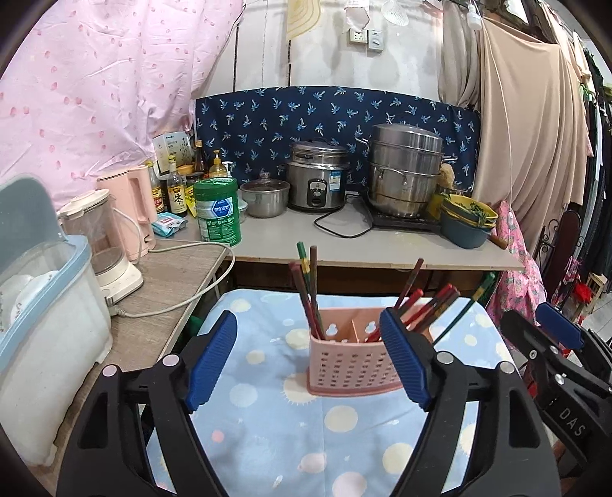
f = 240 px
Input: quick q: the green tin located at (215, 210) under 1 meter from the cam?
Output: yes
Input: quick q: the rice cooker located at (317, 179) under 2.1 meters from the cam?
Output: yes
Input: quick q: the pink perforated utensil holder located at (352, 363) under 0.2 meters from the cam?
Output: no
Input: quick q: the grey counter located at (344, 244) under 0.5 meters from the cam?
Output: no
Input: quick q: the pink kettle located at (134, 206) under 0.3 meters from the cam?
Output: no
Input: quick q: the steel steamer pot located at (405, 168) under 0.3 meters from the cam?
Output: no
